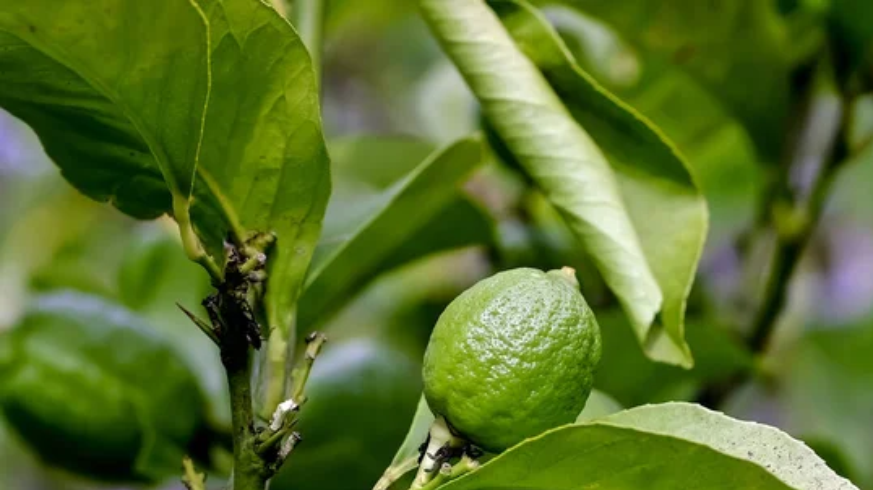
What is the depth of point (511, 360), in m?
0.703
